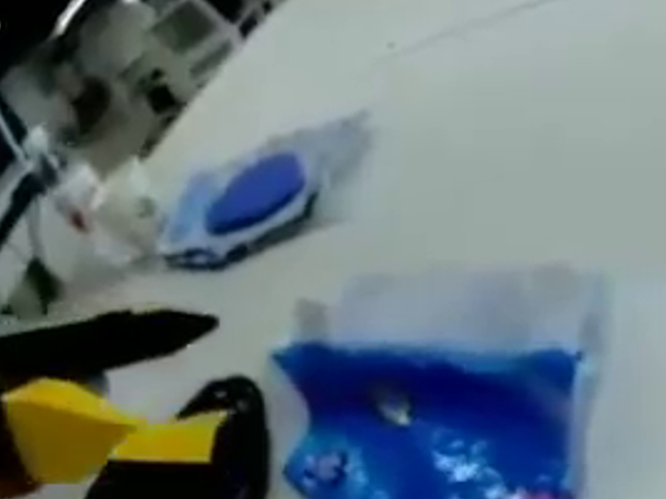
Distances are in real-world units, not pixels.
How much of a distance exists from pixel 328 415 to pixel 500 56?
0.953 ft

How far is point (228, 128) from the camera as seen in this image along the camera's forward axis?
2.171 ft

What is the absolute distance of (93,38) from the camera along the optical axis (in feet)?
16.091

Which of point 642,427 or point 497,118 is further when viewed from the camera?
point 497,118

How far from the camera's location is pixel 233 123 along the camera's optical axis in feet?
2.186

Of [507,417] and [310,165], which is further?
[310,165]

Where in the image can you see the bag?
(430, 422)

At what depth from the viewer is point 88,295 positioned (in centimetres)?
60.0

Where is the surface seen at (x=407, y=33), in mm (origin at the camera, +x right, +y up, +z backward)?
(70, 221, -511)

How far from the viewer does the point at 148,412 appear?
1.155ft

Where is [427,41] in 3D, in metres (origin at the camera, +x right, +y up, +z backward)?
(0.083, 0.196, -0.468)

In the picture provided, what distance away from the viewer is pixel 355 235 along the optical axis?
1.066ft

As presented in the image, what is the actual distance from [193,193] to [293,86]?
198 millimetres

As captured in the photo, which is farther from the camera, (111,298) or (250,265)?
(111,298)

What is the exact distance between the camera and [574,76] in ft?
0.963

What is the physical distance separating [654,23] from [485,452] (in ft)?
0.952

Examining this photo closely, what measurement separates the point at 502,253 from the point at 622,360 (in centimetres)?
8.6

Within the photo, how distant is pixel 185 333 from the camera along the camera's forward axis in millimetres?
265
